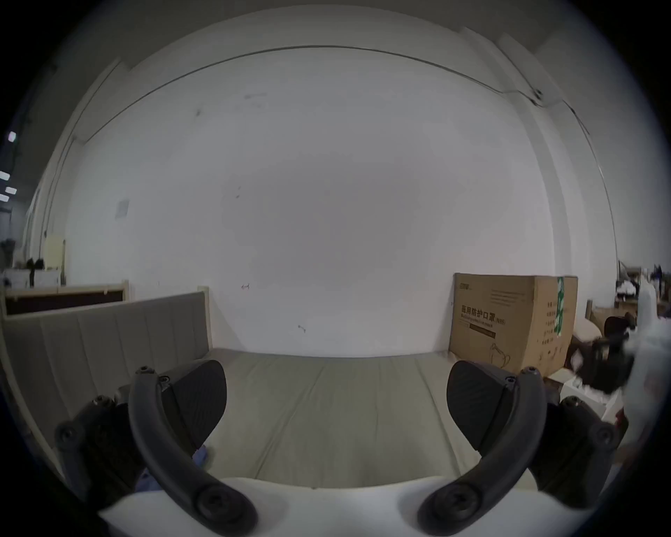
> For this image, determine the depth of the point at (368, 401). Use millimetres. Roughly is fine.
630 mm.
> Report the depth value at the point at (218, 346). Use millimetres. Roughly is fine.
1036 mm.
> Depth to the point at (298, 417), please. Use millimetres. Roughly is fine.
528 mm.
> Give the depth of the point at (348, 415) relative to the camera. Use millimetres. Roughly is fine.
545 mm.
> distance from camera to the point at (325, 190) (millimetres)? Roughly is fine.
1074 mm.
> What is the distance between the camera and the point at (276, 170) (millimetres)? Roughly is fine.
1063 mm.
